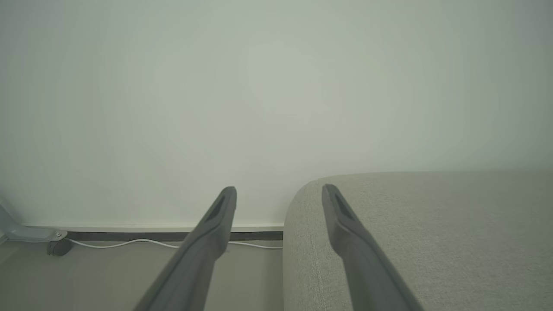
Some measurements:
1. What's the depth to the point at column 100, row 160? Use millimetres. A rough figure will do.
Around 594 millimetres
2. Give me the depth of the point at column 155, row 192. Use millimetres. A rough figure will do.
Around 654 millimetres
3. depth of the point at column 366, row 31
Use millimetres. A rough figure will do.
Around 427 millimetres
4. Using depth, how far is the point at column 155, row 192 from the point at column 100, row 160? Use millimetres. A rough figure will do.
Around 170 millimetres
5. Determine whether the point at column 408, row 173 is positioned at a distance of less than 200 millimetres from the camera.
No
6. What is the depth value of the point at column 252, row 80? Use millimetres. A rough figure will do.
Around 484 millimetres
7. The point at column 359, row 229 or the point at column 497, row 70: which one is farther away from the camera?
The point at column 497, row 70
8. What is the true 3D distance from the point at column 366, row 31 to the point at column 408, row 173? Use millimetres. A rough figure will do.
Around 309 millimetres
